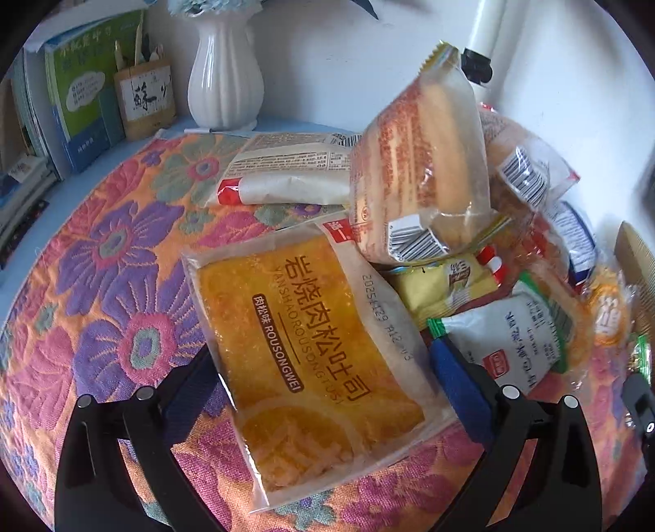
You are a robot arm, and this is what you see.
The photo places the orange toast packet at (304, 352) at a depth of 3.4 inches.
Pixel (240, 110) has a depth from the camera of 8.8 inches.
Pixel (169, 269) is at a depth of 5.0 inches.
Seen from the camera, pixel (496, 136) lies at a depth of 4.5 inches.
